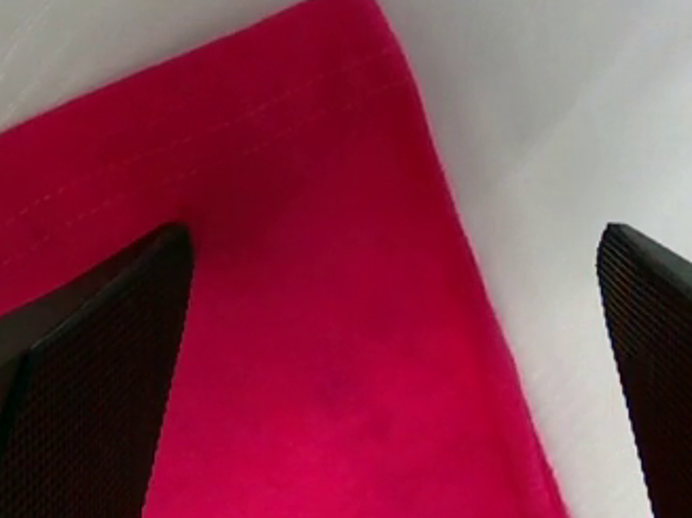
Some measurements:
> Relative to my fingertips, how far to the side is the crimson cloth at (x=354, y=495)? [meters] Answer in JSON. Count right as positive.
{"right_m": -0.01}
> depth of the crimson cloth at (x=354, y=495)
[meters] Answer in JSON.
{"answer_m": 0.18}
